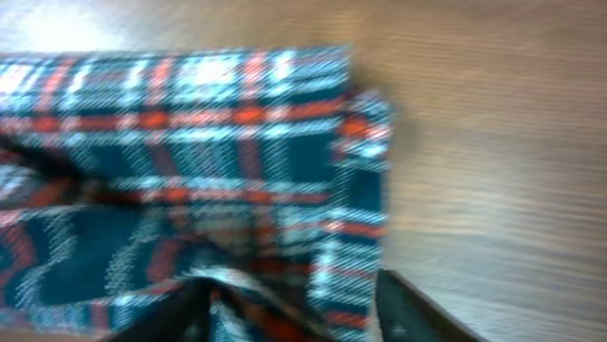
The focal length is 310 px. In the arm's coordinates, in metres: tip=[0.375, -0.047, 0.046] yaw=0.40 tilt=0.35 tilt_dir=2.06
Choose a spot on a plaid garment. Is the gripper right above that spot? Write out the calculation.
Plaid garment: at (194, 165)
Where the gripper would land: (303, 241)
Gap right in the image ≈ -0.045 m
Gap up in the image ≈ 0.034 m
Image right, in the arm's axes = (cos(yaw), sin(yaw)) = (cos(0.40), sin(0.40)) = (0.921, 0.389)
Image up, in the arm's axes = (-sin(yaw), cos(yaw)) = (-0.389, 0.921)
Move = gap right × image right + gap up × image up = -0.045 × (0.921, 0.389) + 0.034 × (-0.389, 0.921) = (-0.055, 0.014) m
Goal = tip + move = (0.375, -0.047) + (-0.055, 0.014) = (0.320, -0.033) m
Length of the move = √((-0.055)² + 0.014²) = 0.057 m
Lined up (within 0.02 m)? 0.057 ≥ 0.02, so no
